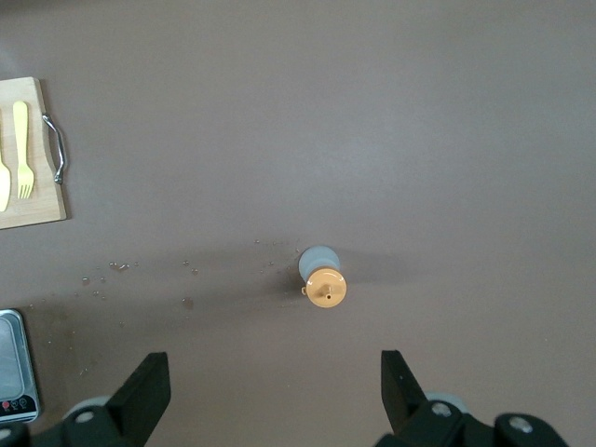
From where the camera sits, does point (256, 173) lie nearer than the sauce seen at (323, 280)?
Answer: no
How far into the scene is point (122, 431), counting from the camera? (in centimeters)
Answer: about 11.0 centimeters
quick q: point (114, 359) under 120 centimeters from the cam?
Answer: yes
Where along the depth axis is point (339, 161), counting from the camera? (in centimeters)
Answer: about 62.0 centimeters
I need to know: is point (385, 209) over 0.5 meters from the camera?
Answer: yes
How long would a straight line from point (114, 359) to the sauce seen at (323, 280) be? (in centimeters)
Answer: about 44.0 centimeters
